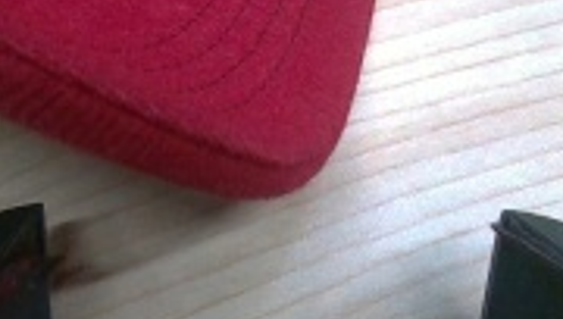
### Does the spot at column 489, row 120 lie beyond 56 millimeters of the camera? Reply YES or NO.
YES.

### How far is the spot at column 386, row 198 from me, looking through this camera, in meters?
0.124

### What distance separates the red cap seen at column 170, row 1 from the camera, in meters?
0.130

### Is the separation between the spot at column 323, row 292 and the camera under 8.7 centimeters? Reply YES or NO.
NO.

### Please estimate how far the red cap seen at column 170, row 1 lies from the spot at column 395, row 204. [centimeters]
5.6

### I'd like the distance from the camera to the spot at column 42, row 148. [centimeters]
12.1

